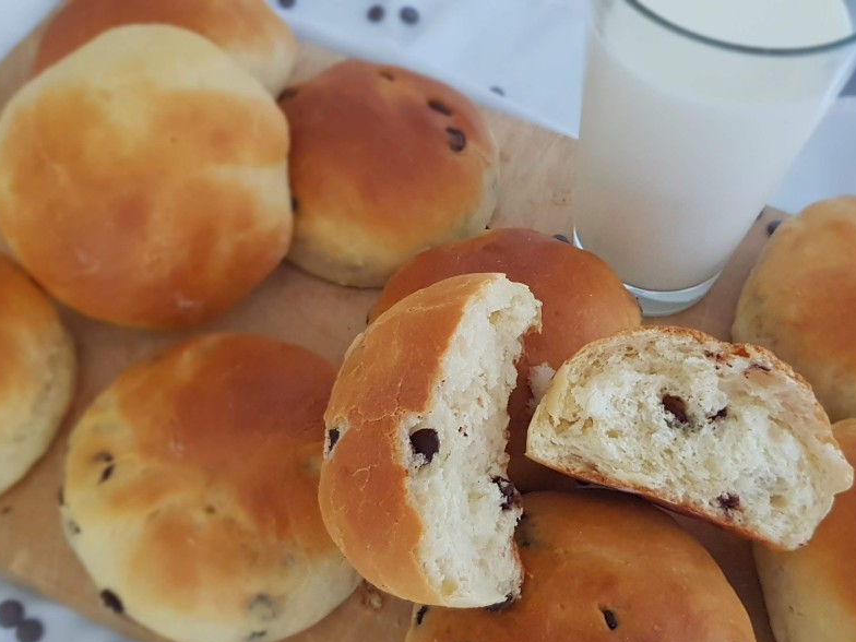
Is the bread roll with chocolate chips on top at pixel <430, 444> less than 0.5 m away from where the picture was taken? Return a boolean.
True

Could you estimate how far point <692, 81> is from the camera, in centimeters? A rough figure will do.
30 cm.

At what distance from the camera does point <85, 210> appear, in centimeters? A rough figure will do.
Estimated at 34 cm.

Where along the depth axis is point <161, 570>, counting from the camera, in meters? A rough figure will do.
The camera is 0.32 m from point <161, 570>.

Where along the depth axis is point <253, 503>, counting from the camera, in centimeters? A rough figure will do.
About 32 cm.

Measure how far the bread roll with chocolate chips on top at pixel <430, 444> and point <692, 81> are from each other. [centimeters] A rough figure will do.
It comes to 13 cm.

